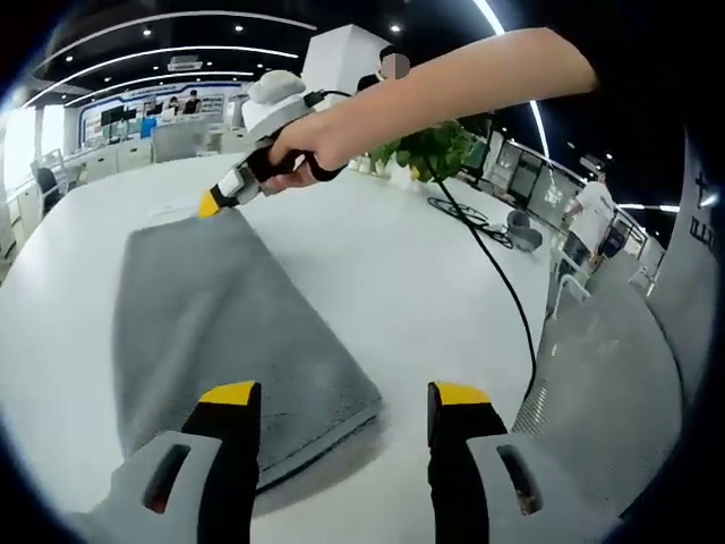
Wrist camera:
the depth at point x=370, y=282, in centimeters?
roughly 29.6 centimeters
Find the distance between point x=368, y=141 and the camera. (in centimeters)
roughly 17.7 centimeters
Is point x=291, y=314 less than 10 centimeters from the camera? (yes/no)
no
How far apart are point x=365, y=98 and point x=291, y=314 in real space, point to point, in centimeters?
roughly 20.3 centimeters
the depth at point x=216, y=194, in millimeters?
roughly 240 millimeters
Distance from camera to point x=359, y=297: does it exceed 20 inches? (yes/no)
no
